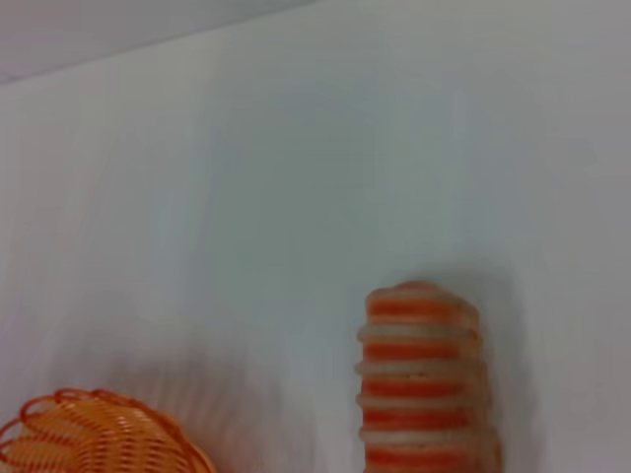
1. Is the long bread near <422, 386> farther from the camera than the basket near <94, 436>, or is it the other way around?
That's the basket.
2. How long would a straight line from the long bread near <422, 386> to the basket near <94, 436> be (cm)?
~22.1 centimetres
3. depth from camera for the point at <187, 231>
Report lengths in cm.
40.9 centimetres.
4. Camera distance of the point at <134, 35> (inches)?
17.5 inches from the camera.
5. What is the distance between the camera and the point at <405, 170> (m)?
Its depth is about 0.340 metres.
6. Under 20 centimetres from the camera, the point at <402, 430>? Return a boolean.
false
